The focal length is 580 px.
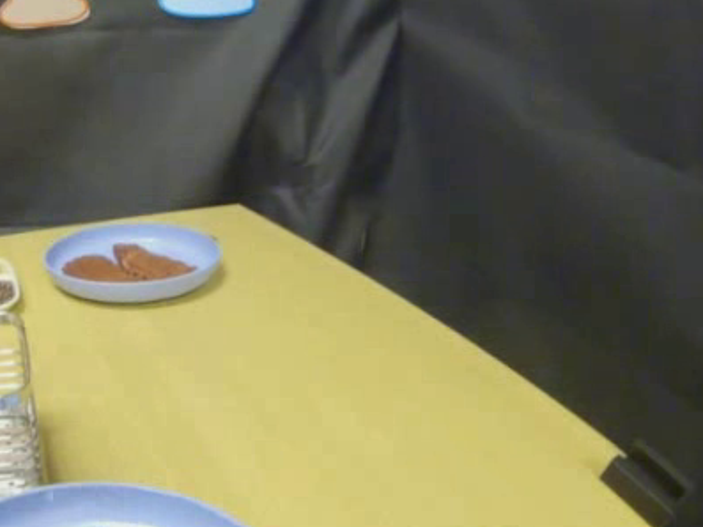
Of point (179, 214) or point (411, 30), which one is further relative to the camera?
point (411, 30)

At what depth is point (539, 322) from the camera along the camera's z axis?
0.962 m

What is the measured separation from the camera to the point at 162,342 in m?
0.498

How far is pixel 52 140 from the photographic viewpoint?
2.625 ft

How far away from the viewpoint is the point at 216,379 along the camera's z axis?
1.495 ft

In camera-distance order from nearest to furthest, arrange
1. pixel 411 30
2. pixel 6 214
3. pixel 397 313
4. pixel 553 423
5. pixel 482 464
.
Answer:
pixel 482 464 → pixel 553 423 → pixel 397 313 → pixel 6 214 → pixel 411 30

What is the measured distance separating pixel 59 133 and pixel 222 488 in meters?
0.717

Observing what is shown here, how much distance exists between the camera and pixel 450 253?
3.569 feet

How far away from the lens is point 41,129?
784mm

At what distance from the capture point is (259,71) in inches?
37.05

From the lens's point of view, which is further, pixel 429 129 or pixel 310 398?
pixel 429 129

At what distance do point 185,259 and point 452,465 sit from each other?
42.1 cm

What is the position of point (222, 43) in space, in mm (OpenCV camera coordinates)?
(-177, -428, 913)

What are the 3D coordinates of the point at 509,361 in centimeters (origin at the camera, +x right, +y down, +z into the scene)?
(29.8, 18.0, 101.4)

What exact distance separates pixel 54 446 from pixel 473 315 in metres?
0.847

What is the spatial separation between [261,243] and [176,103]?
0.329 meters

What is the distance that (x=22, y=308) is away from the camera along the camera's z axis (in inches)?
20.34

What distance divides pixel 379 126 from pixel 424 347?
67.3cm

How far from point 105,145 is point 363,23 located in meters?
0.570

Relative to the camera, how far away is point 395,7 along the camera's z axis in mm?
1061

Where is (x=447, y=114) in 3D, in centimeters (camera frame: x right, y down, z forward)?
(20.2, -30.7, 104.4)

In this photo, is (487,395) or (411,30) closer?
(487,395)

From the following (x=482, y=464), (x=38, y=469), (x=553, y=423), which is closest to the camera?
(x=38, y=469)
